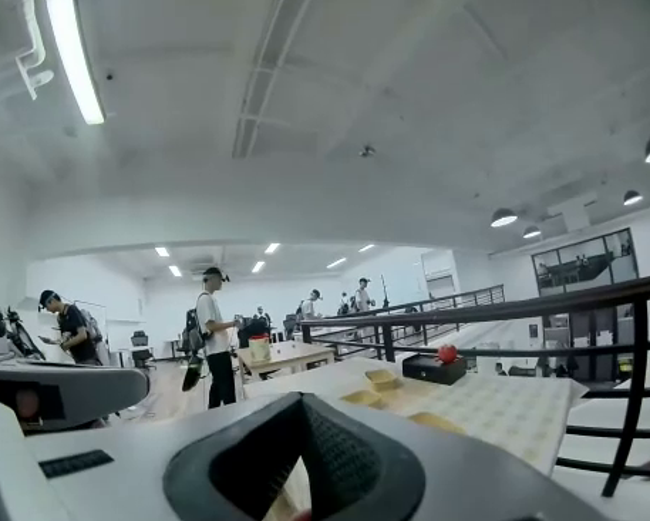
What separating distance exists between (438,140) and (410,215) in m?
1.47

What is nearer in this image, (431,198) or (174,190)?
(174,190)

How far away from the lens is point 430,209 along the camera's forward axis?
4.36m

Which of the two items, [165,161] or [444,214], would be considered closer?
[165,161]

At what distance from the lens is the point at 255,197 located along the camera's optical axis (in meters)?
2.94

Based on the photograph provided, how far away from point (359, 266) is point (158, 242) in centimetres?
513.8

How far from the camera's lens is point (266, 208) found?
2995 millimetres

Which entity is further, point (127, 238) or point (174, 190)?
point (174, 190)

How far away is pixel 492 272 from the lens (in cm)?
560.5

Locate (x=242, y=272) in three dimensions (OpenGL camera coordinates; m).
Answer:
(-2.446, -0.330, -6.088)

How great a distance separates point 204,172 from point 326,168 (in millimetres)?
1870

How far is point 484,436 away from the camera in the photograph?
36.3 centimetres

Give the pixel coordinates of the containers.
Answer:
[384,380]

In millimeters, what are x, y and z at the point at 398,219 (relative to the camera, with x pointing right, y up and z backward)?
(1407, 783, -4041)

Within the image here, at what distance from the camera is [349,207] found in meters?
3.57

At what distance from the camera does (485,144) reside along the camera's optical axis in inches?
125.65

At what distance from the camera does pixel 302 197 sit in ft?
10.63

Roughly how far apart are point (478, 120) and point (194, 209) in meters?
4.41
